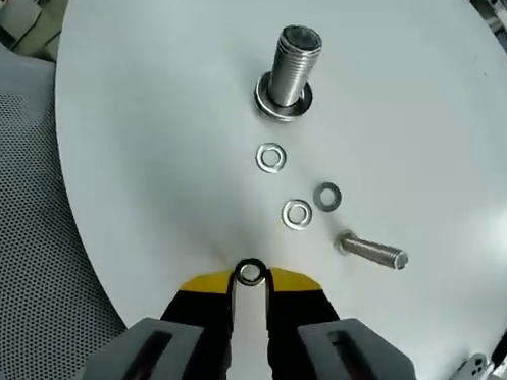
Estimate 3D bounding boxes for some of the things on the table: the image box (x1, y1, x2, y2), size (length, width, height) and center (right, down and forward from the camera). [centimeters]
1. silver metal bolt: [268, 25, 322, 107]; [2.0, 1.8, 6.8]; [1.9, -5.9, 10.8] cm
2. silver metal bolt: [336, 230, 409, 270]; [1.4, 1.0, 6.3]; [6.2, 3.3, 10.5] cm

